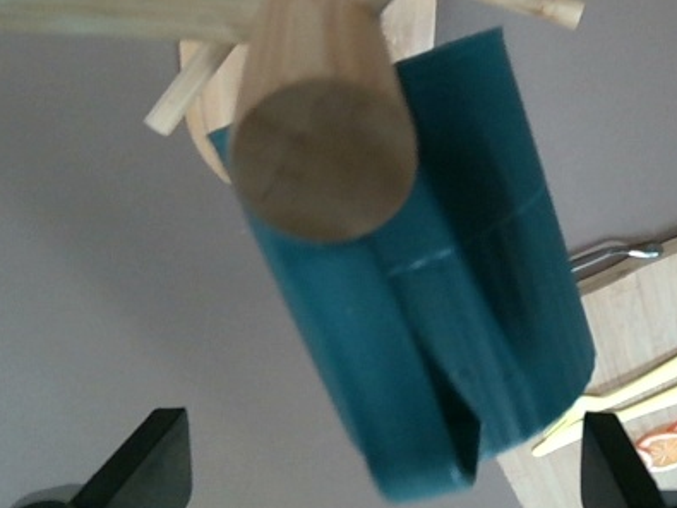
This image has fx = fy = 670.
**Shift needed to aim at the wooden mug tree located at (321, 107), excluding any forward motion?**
0.3 cm left, then 8.0 cm up

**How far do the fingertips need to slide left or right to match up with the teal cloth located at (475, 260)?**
1.9 cm right

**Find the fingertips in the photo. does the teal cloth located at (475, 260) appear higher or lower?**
higher

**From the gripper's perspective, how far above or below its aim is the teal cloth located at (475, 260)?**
5.4 cm up

